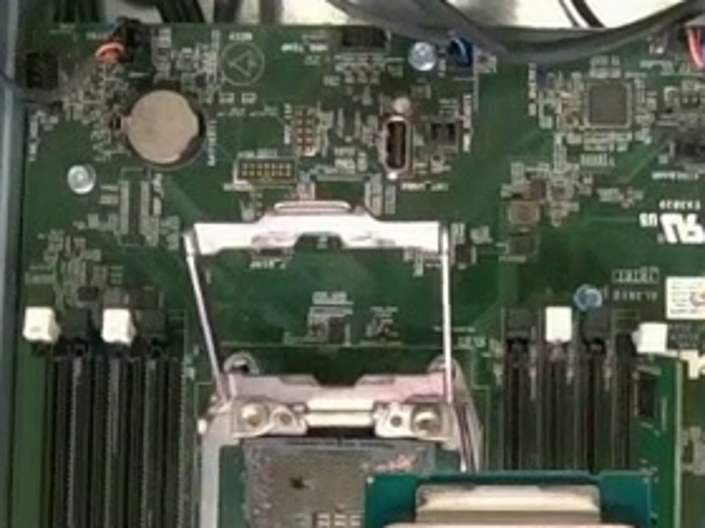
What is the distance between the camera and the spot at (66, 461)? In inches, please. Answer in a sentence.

It's roughly 11.1 inches from the lens.

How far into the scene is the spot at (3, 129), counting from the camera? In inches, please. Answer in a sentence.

It's 11.0 inches away.

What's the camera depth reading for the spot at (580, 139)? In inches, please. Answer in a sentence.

The spot at (580, 139) sits about 10.7 inches away.

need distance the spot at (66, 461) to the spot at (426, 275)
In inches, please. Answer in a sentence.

It comes to 4.3 inches.

